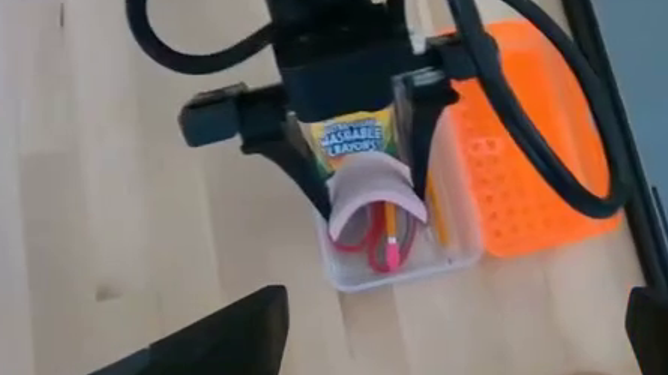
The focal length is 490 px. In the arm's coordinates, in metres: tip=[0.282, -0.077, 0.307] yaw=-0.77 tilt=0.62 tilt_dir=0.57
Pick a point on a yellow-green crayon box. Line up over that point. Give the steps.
Yellow-green crayon box: at (344, 138)
Going straight down, the gripper lands at: (360, 336)
Error right in the image ≈ -0.020 m
Error up in the image ≈ 0.157 m
Image right, in the arm's axes = (cos(yaw), sin(yaw)) = (cos(-0.77), sin(-0.77)) = (0.718, -0.696)
Image up, in the arm's axes = (-sin(yaw), cos(yaw)) = (0.696, 0.718)
Move = error right × image right + error up × image up = -0.020 × (0.718, -0.696) + 0.157 × (0.696, 0.718) = (0.095, 0.127) m
Target = tip + move = (0.282, -0.077) + (0.095, 0.127) = (0.377, 0.050) m
Distance to move = √(0.095² + 0.127²) = 0.159 m
Lined up to begin with (within 0.02 m)? 0.159 ≥ 0.02, so no
